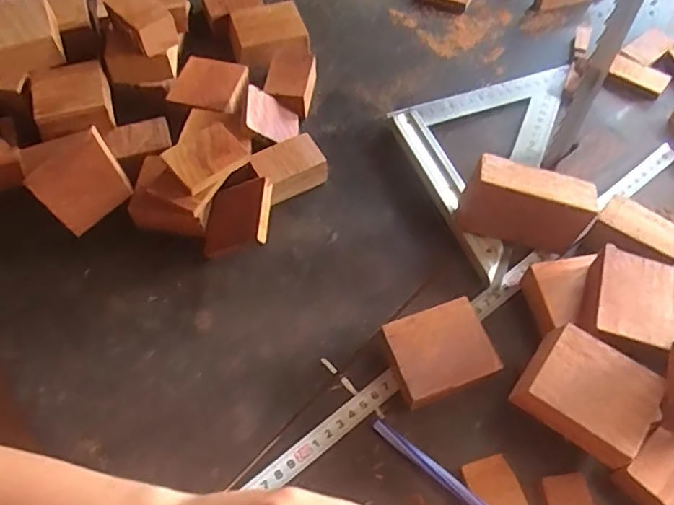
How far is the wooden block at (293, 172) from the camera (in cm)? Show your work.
Edges: (258, 176), (319, 148)
Physical span ≈ 5.5 cm
Apparent span = sqrt((319 - 258)^2 + (176 - 148)^2) = 67 px
Focal length ≈ 580 px
Depth = focal length * physical span / apparent span = 580 * 5.5 / 67 = 47.6 cm
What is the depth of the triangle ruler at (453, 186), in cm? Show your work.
Edges: (491, 84), (491, 284)
Physical span ≈ 17.0 cm
Apparent span = 284 - 84 = 200 px
Depth = focal length * physical span / apparent span = 580 * 17.0 / 200 = 49.3 cm
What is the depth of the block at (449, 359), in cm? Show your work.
Edges: (392, 371), (485, 330)
Physical span ≈ 6.8 cm
Apparent span = sqrt((485 - 392)^2 + (371 - 330)^2) = 102 px
Depth = focal length * physical span / apparent span = 580 * 6.8 / 102 = 38.7 cm
